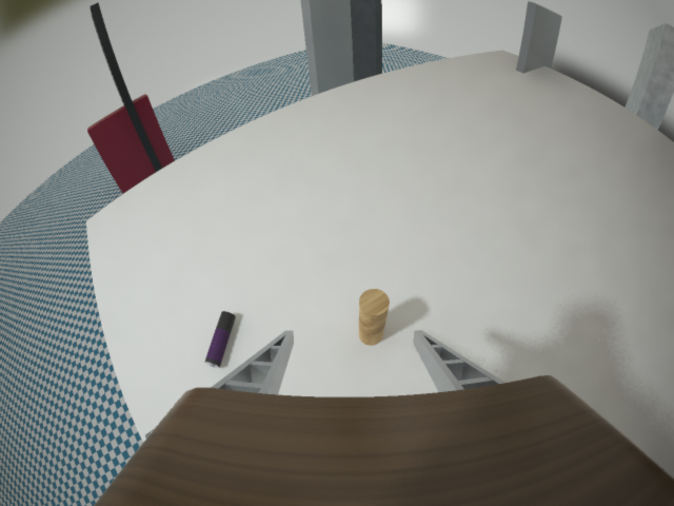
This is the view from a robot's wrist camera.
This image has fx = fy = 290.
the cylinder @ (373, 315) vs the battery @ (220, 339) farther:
The battery
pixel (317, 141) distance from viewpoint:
44.0 centimeters
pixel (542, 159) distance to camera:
39.8 centimeters
